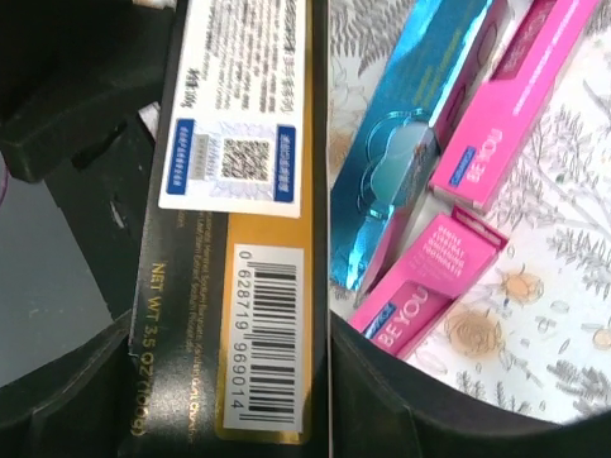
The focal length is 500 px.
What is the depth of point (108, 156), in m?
0.461
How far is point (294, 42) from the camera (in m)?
0.145
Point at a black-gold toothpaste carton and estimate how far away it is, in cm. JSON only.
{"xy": [227, 399], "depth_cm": 10.9}
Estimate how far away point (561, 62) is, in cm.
25.0
